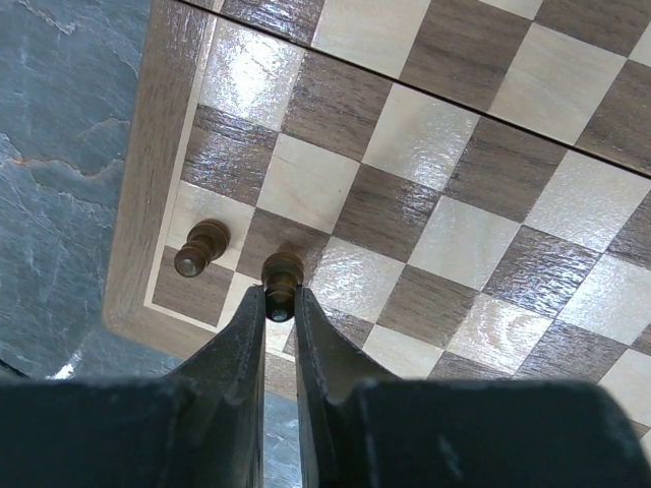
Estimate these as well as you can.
Along the camera's viewing axis, the spot at pixel <420, 227> is 6.4 in out.
The spot at pixel <567, 165> and the spot at pixel <1, 271> sit about 10.3 in from each other.
Along the camera's viewing axis, the spot at pixel <518, 151> is 5.9 in out.
The distance from the camera to the spot at pixel <53, 108> is 7.1 in.
In camera coordinates, the spot at pixel <269, 204> has a depth of 6.5 in.
